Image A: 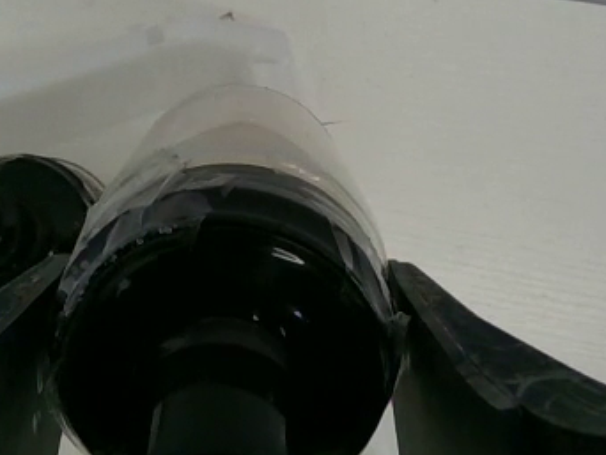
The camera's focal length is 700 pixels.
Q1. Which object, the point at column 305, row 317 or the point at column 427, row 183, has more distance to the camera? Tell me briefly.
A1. The farther one is the point at column 427, row 183.

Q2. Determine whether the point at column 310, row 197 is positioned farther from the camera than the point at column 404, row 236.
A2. No.

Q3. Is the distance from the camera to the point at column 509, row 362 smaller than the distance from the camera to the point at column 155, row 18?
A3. Yes.

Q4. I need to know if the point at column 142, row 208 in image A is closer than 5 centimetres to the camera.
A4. No.

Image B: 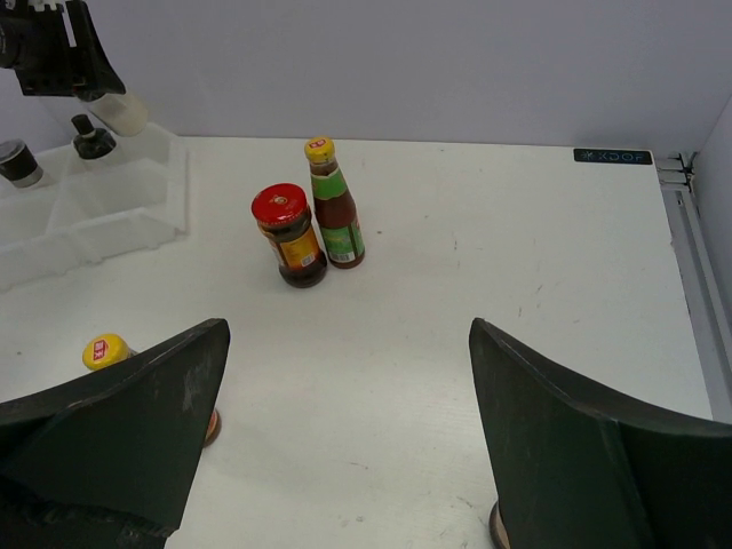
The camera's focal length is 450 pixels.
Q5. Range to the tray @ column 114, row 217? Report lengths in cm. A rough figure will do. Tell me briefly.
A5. The camera is 64 centimetres from the tray @ column 114, row 217.

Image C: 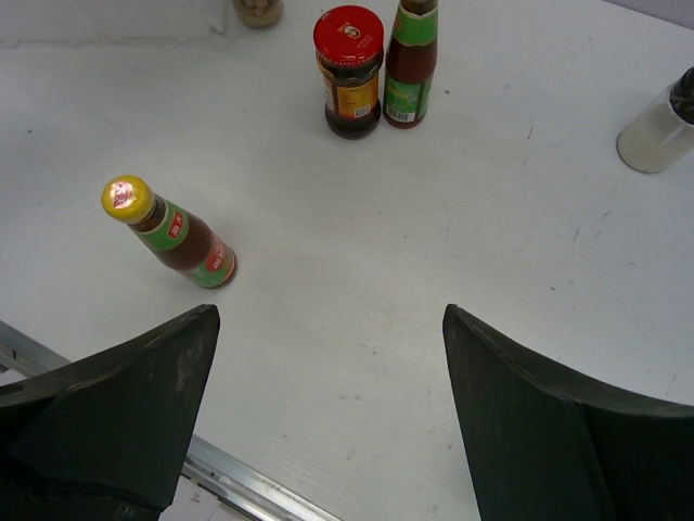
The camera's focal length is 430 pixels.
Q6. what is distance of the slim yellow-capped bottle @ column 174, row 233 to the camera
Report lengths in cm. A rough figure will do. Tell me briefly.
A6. I'd estimate 34 centimetres.

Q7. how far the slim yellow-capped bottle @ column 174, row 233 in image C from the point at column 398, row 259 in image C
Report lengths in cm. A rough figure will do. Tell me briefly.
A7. Best guess: 23 centimetres.

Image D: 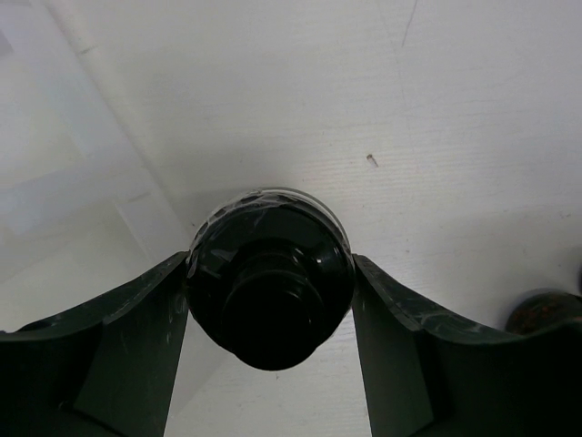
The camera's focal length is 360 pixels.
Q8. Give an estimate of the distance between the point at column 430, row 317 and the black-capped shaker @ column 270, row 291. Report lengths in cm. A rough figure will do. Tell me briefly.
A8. 4 centimetres or so.

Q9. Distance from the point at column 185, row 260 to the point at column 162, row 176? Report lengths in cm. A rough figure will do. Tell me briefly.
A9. Around 12 centimetres.

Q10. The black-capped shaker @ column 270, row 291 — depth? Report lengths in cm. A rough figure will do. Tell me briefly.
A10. 10 centimetres or so.

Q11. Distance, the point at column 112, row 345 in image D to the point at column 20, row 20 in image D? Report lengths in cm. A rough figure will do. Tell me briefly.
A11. 25 centimetres or so.

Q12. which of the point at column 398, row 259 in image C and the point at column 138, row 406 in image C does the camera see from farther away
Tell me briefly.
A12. The point at column 398, row 259 in image C is more distant.

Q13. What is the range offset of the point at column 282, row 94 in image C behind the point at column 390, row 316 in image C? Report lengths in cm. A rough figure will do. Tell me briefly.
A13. That's about 8 centimetres.

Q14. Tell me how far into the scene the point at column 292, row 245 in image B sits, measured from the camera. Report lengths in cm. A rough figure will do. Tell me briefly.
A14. It's roughly 55 centimetres from the lens.

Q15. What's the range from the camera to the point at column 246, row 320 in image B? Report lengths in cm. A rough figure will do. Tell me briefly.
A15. The depth is 59 centimetres.

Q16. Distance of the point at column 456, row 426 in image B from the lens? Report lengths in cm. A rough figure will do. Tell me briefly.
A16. The camera is 47 centimetres from the point at column 456, row 426 in image B.

